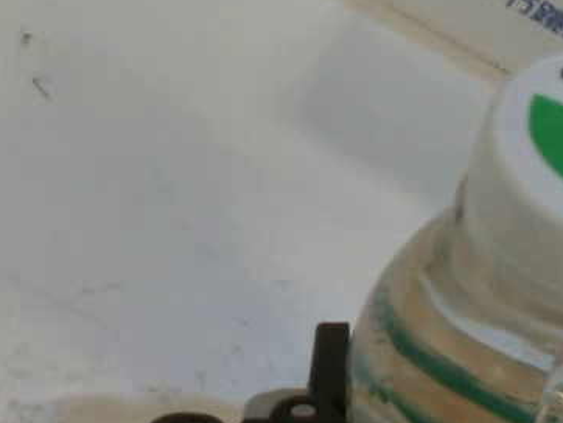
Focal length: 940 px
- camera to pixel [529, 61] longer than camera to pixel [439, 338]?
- Yep.
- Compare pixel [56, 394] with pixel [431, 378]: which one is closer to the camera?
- Should be pixel [431, 378].
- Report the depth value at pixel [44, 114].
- 13.5 inches, roughly.
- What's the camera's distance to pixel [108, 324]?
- Estimated at 12.5 inches.
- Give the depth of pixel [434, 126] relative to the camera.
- The depth is 14.5 inches.
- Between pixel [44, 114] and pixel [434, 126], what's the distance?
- My estimate is 5.8 inches.
